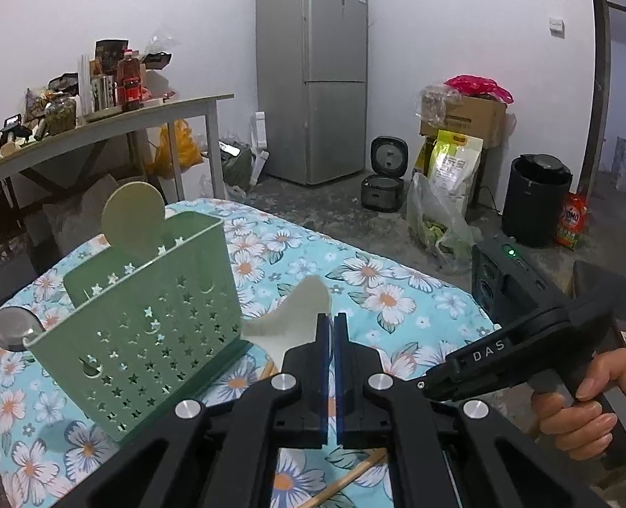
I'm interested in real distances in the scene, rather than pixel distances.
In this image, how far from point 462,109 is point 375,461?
5.776 ft

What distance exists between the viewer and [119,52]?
1.131 metres

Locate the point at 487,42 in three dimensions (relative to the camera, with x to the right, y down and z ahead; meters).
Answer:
(1.064, -1.323, 1.326)

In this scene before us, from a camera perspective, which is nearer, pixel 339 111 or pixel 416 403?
pixel 416 403

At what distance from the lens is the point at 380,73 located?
78.99 inches

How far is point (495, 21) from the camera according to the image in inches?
47.48

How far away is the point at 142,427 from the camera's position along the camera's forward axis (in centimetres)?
20.2

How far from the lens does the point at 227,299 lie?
0.875 feet

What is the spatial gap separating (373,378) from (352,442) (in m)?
0.020

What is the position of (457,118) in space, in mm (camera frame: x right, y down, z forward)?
(810, -772, 1473)

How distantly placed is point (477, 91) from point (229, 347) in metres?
1.779

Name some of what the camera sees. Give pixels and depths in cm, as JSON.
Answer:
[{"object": "floral-cloth table", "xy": [379, 290], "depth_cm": 37.1}, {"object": "green perforated caddy", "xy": [150, 325], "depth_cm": 19.8}]

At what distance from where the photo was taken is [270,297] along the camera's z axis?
36.8 centimetres

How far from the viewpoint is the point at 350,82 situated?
6.471ft

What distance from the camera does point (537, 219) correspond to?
4.270ft

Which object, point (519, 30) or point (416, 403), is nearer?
point (416, 403)

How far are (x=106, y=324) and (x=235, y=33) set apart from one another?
242.8 cm
